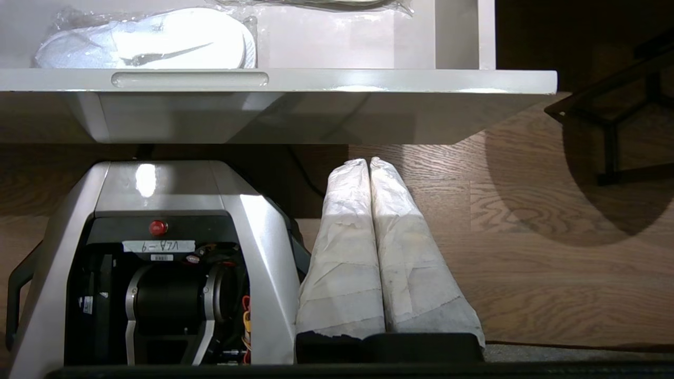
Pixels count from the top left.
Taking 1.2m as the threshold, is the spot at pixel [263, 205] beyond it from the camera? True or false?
false
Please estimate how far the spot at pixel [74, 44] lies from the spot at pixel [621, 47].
1.14m
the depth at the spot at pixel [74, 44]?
0.43m
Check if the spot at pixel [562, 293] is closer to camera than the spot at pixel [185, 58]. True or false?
false
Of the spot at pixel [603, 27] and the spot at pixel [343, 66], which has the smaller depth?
the spot at pixel [343, 66]
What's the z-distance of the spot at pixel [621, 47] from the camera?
0.85m
